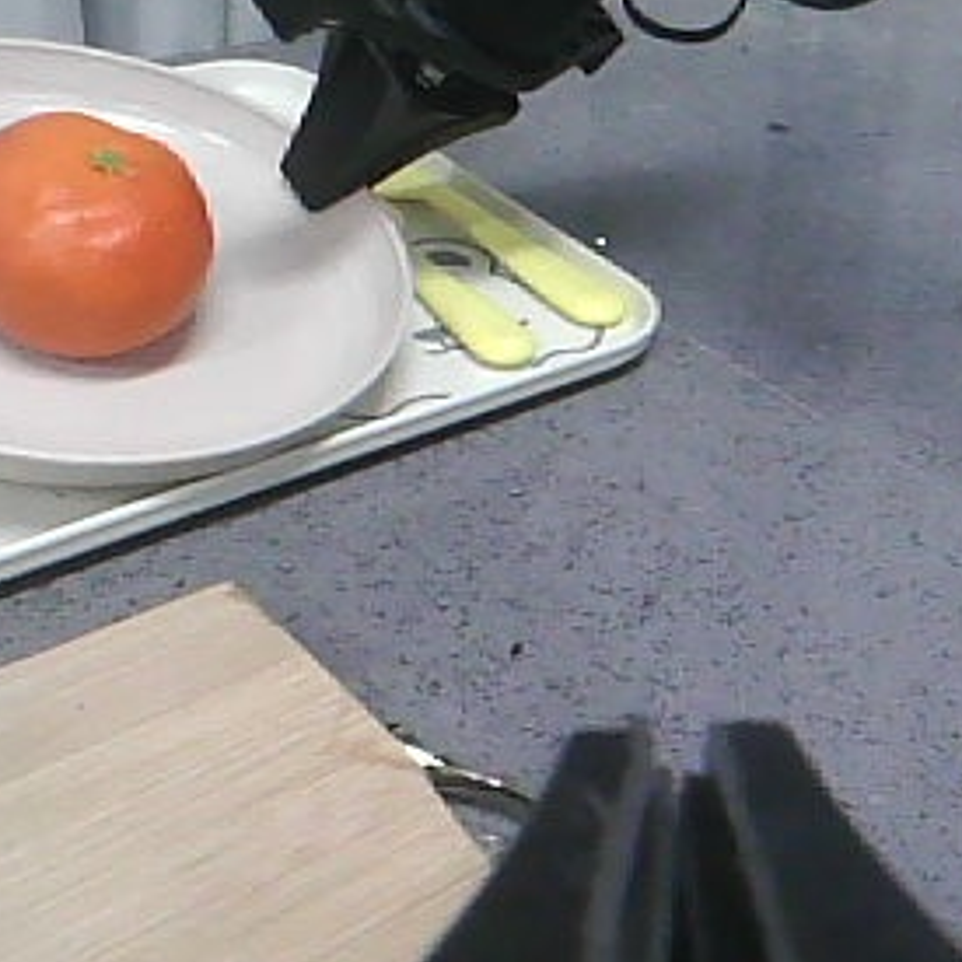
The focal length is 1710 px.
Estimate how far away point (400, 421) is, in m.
0.500
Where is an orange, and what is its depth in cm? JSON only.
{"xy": [78, 222], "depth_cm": 47.6}
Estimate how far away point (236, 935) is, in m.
0.339
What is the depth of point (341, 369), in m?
0.520
